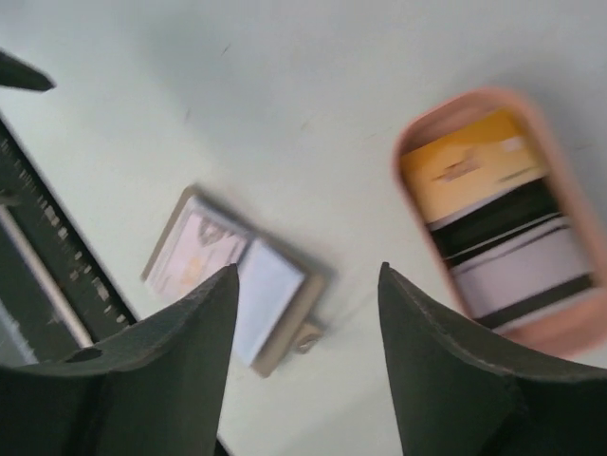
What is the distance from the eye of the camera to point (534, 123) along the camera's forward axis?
0.270m

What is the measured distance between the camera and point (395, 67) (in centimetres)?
32.9

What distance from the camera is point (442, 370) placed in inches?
3.06

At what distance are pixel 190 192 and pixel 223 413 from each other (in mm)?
210

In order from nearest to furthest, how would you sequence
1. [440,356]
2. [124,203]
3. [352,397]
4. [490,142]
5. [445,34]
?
1. [440,356]
2. [490,142]
3. [445,34]
4. [352,397]
5. [124,203]

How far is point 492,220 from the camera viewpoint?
11.38 inches

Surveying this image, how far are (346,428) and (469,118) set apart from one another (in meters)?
0.272

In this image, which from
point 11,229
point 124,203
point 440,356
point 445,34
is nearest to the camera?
point 440,356

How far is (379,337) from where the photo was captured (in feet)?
1.113

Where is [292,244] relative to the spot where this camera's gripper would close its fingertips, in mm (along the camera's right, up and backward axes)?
(-11, 2, -209)

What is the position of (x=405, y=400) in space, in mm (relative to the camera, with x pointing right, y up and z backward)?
(27, -45, -106)

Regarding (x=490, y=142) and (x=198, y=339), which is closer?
(x=198, y=339)

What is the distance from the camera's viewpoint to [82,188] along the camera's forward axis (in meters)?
0.422

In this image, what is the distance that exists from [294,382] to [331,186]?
0.175m

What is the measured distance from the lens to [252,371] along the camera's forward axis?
1.224 feet

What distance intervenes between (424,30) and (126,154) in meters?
0.296

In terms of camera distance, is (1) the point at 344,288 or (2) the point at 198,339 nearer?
(2) the point at 198,339

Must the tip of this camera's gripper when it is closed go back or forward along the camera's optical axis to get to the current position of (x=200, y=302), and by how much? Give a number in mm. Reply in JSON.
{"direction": "back", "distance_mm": 44}

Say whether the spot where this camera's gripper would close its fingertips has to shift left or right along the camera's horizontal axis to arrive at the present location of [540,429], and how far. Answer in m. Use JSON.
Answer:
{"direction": "right", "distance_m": 0.029}

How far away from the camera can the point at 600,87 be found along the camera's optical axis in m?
0.288

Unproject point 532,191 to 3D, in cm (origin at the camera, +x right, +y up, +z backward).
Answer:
(15.9, 2.5, -27.9)

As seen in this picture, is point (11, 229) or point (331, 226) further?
point (11, 229)

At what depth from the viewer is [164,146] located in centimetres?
39.3

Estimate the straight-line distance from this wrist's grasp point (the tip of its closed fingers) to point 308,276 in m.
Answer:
0.185

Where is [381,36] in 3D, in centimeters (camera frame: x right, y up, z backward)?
(6.4, 15.6, -33.2)

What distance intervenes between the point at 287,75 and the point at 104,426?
34.1 cm

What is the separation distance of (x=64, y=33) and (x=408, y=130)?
372 millimetres
